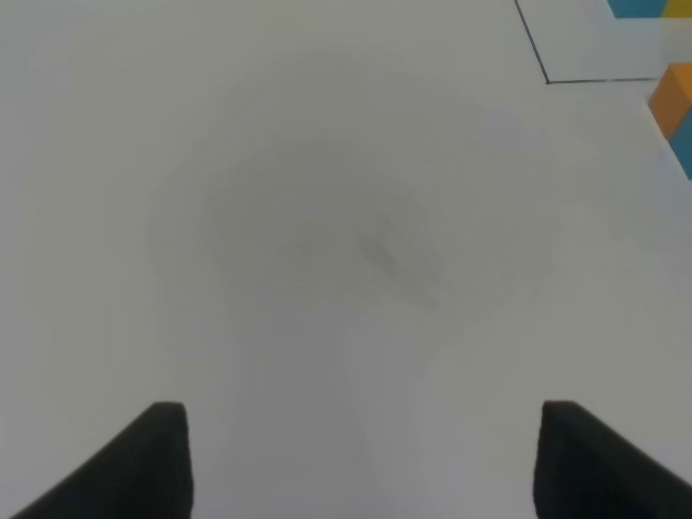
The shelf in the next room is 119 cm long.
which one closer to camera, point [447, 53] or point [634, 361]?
point [634, 361]
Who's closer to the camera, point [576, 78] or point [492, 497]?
point [492, 497]
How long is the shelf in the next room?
The shelf in the next room is 119 cm long.
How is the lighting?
Soft and even, slightly dim.
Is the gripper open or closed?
It's open.
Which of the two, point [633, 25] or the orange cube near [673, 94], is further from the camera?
point [633, 25]
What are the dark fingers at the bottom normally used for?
They are used for gripping and picking up objects.
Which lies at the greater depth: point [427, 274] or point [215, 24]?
point [215, 24]
